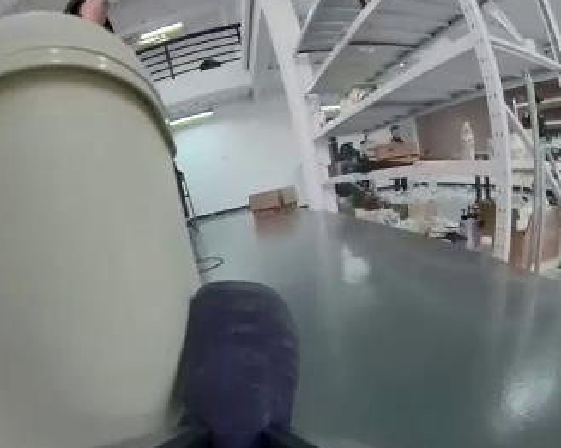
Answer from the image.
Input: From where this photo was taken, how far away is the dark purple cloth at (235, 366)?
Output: Approximately 0.10 m
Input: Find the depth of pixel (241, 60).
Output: Approximately 4.64 m
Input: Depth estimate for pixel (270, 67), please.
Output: Approximately 4.36 m
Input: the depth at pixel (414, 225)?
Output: Approximately 1.77 m
